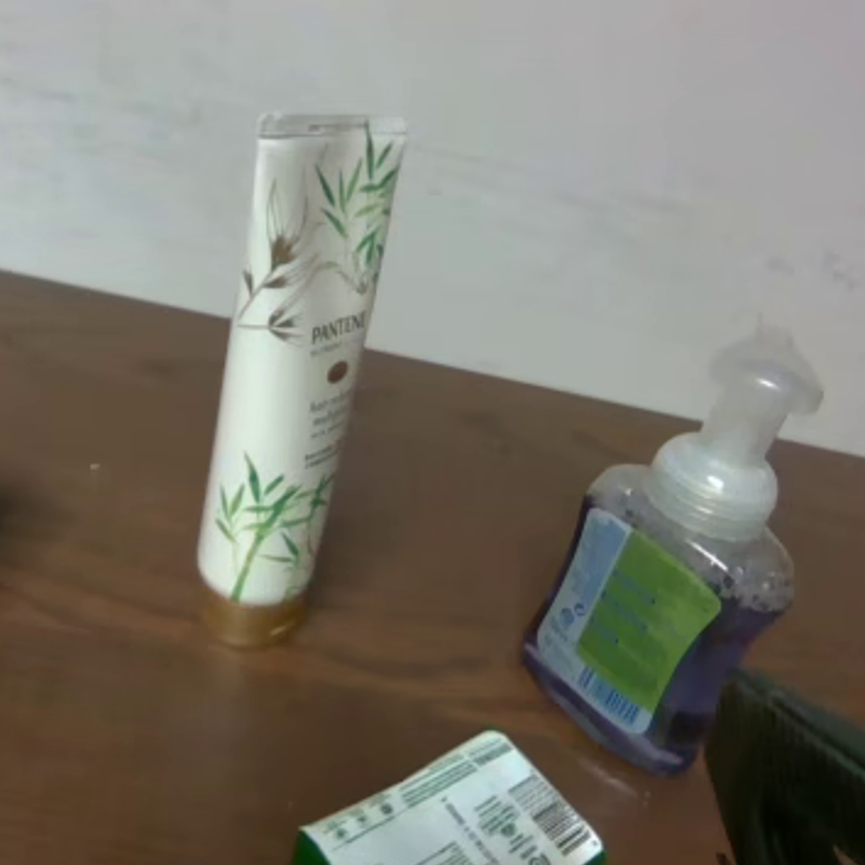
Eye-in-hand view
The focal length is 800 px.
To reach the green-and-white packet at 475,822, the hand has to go right.
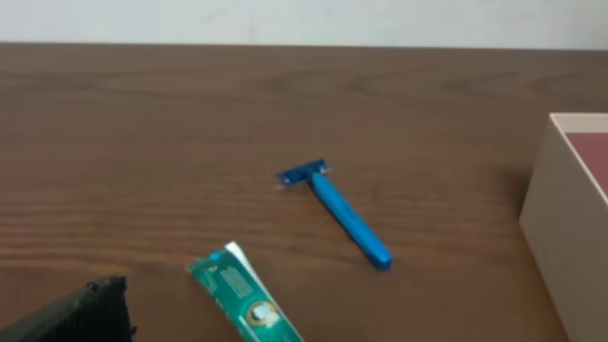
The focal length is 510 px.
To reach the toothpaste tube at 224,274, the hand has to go left.
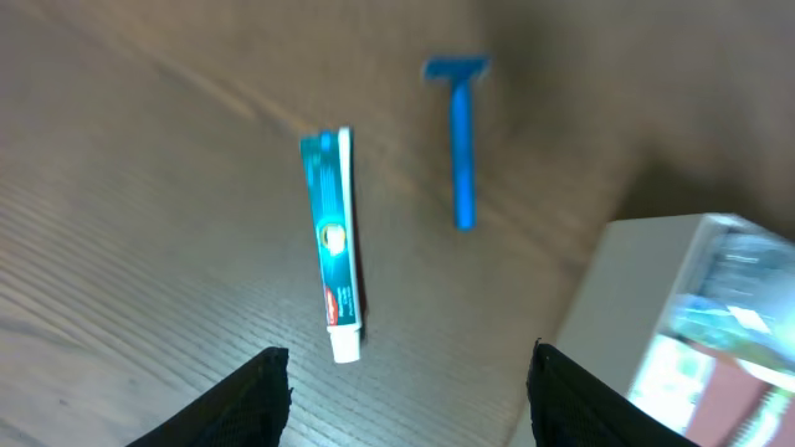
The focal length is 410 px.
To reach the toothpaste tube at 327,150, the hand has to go left.
